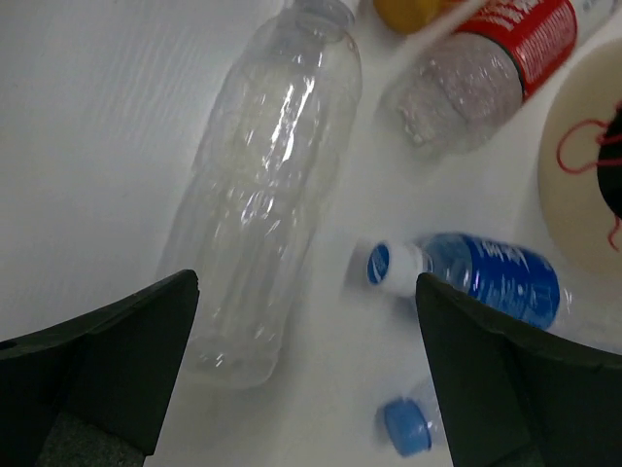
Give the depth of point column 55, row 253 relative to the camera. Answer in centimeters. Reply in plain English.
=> Looks like 19.2 cm.
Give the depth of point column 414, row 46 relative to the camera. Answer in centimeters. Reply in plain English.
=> Looks like 24.8 cm.
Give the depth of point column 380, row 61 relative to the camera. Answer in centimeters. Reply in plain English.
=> Looks like 24.1 cm.
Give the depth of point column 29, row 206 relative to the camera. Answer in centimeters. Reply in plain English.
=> Looks like 18.6 cm.
